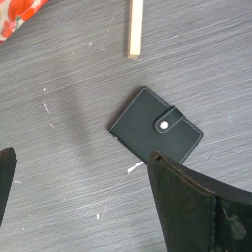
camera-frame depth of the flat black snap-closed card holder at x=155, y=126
0.302 m
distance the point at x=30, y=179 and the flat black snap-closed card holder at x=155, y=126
0.188 m
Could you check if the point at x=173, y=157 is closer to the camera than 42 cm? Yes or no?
Yes
